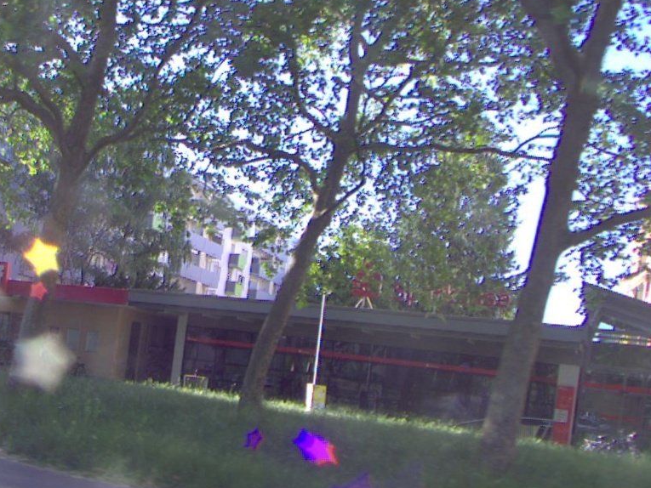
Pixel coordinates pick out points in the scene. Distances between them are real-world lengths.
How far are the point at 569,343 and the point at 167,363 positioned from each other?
18.9m

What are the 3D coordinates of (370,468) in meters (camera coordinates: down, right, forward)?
(2.68, 0.55, 10.52)

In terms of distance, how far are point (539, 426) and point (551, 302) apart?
700 inches

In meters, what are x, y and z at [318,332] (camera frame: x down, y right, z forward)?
(3.25, -0.31, 32.53)

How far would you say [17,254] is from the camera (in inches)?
2127

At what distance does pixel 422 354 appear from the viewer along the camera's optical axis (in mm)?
31374

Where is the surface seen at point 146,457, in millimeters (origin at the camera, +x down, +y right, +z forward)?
(2278, -1957, 9037)

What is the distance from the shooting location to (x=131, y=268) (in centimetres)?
4790

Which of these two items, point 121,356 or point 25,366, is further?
point 121,356

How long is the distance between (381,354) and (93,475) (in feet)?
78.3

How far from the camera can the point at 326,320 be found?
30.7 meters

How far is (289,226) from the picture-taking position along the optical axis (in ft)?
88.2

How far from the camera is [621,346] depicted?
117 ft

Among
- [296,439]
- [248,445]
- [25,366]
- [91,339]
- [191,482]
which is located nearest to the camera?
[191,482]

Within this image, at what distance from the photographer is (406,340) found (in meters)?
31.6

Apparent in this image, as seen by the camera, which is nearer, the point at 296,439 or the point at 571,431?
the point at 296,439

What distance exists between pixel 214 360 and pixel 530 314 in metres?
23.1

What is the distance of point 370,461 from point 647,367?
26977 millimetres

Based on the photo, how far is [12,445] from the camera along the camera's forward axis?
971 cm

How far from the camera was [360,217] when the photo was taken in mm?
27403

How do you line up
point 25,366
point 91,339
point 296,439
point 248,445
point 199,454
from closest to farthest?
point 199,454
point 248,445
point 296,439
point 25,366
point 91,339

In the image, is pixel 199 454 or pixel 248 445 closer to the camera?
pixel 199 454

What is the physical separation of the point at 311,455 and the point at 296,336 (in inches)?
859
